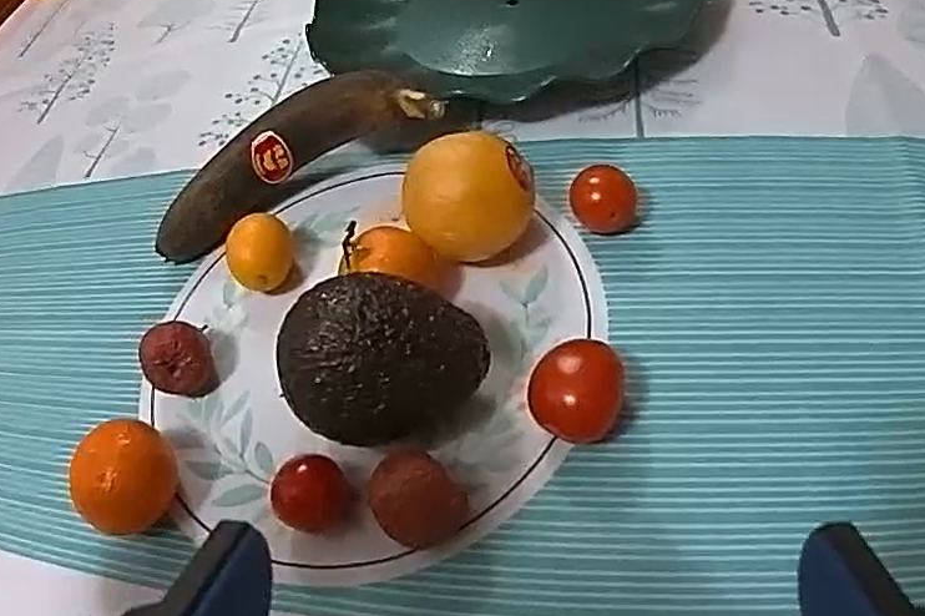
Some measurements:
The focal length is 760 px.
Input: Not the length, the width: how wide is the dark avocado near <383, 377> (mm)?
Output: roughly 70 millimeters
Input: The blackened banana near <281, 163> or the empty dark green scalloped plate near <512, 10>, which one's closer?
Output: The blackened banana.
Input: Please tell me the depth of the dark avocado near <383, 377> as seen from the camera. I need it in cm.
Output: That's 23.9 centimeters.
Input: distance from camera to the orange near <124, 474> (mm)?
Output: It's roughly 246 millimeters from the lens.
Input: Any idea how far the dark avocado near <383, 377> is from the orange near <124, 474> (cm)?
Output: The distance is about 10.9 centimeters.
